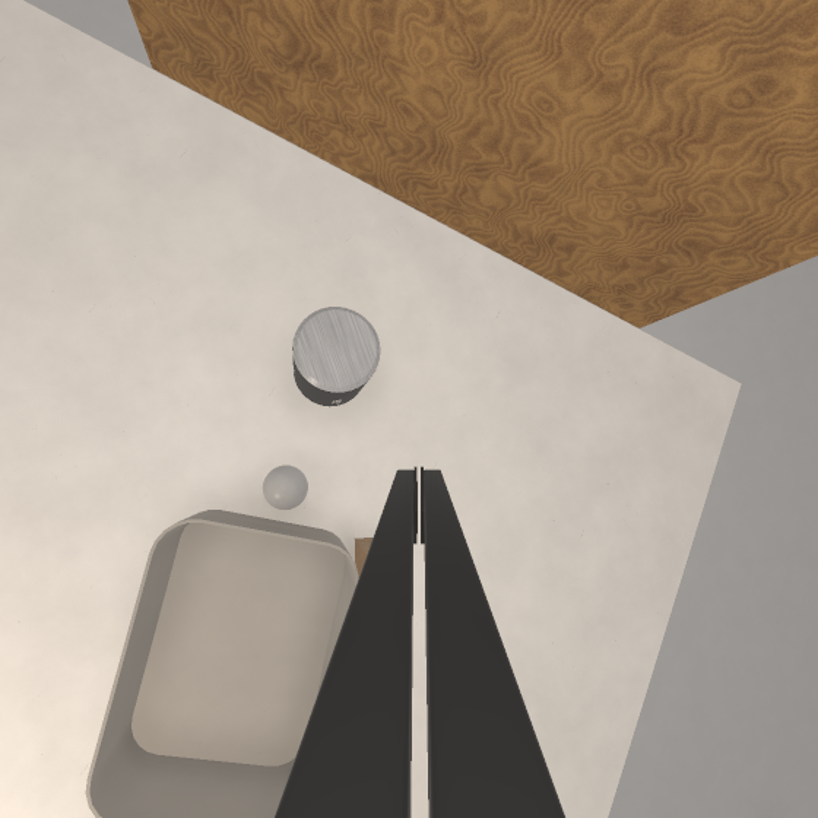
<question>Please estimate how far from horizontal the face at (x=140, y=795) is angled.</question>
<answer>90°.</answer>
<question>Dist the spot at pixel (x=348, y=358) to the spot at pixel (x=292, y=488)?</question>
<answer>0.137 metres.</answer>
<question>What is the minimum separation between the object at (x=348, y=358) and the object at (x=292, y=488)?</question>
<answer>0.067 metres.</answer>
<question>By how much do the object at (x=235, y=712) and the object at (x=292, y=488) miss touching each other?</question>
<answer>0.013 metres.</answer>
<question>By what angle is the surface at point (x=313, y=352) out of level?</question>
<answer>0°.</answer>
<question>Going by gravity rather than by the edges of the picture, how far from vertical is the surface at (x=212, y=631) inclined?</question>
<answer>90°.</answer>
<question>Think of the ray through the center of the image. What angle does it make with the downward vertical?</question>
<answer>14°.</answer>
